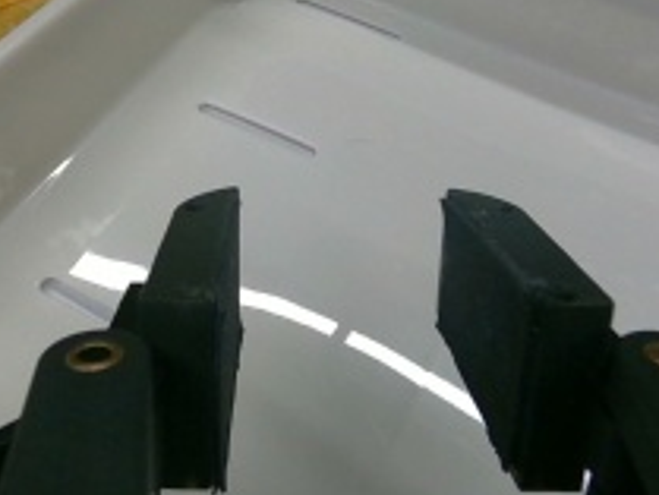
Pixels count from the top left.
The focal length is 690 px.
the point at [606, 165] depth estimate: 18.6 centimetres
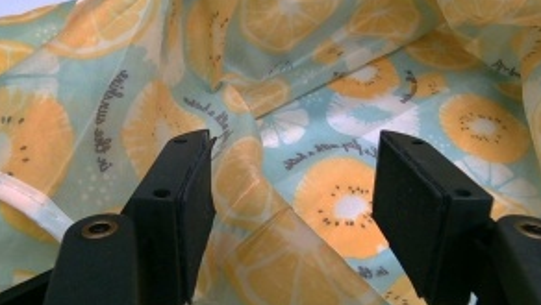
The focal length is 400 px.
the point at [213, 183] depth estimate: 12.5 centimetres
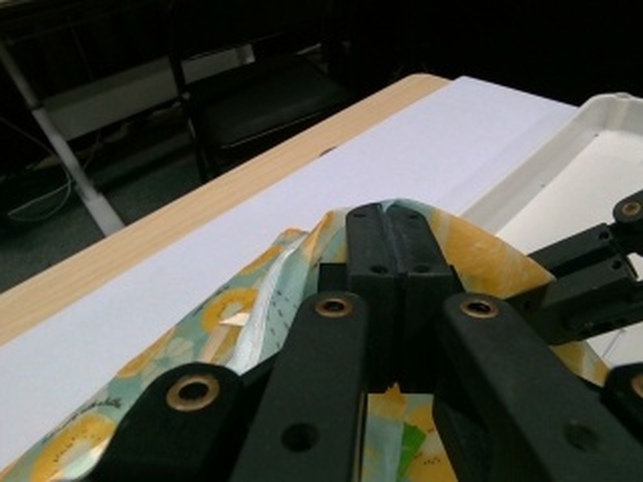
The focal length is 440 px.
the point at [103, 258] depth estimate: 44.5 centimetres
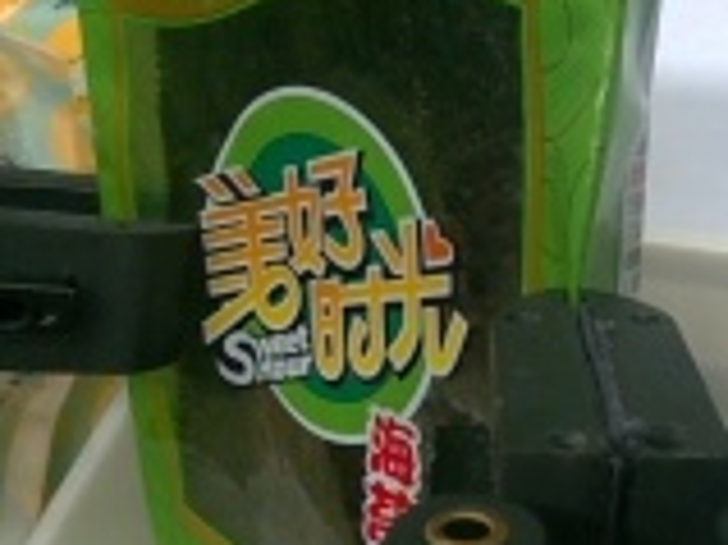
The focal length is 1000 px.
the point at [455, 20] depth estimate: 10.7 centimetres
